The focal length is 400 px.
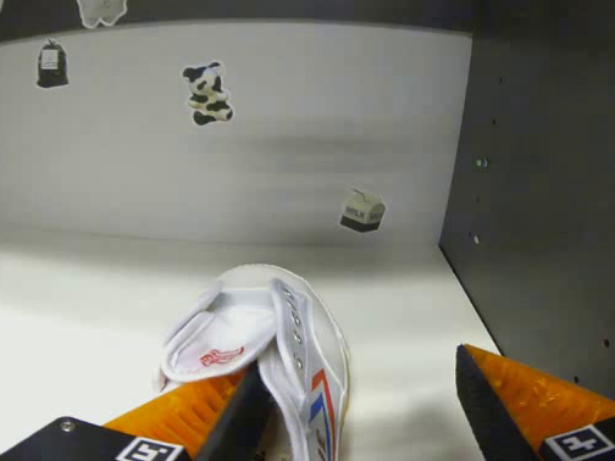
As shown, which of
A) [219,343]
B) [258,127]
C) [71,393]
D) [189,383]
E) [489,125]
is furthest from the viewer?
[258,127]

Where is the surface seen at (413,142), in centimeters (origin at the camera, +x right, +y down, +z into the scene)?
(8.6, -8.2, 30.3)

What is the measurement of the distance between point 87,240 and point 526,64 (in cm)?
40.4

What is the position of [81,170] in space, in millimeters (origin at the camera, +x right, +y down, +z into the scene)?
(-209, -53, 311)

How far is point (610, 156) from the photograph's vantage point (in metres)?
0.124

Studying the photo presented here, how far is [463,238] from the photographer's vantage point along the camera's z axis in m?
0.298

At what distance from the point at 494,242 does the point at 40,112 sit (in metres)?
0.390

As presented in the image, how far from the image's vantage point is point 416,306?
28.9 centimetres

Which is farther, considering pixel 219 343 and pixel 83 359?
pixel 83 359

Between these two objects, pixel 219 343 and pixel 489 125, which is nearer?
pixel 219 343

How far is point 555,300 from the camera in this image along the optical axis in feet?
0.558

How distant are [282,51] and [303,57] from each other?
17 mm

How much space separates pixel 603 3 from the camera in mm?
103

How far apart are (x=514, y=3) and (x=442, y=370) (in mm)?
273

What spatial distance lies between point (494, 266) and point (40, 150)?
39.7 centimetres

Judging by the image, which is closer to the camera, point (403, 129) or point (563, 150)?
point (563, 150)

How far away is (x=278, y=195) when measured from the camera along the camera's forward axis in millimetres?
331

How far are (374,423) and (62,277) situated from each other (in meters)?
0.277

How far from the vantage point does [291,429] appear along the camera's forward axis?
0.402 feet

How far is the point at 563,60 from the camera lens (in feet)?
0.477

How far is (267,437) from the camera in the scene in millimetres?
131

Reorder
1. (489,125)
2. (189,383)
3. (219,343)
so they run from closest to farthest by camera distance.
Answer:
(189,383) < (219,343) < (489,125)

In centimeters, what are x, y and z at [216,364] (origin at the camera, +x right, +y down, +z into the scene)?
(-3.5, 5.9, 13.9)
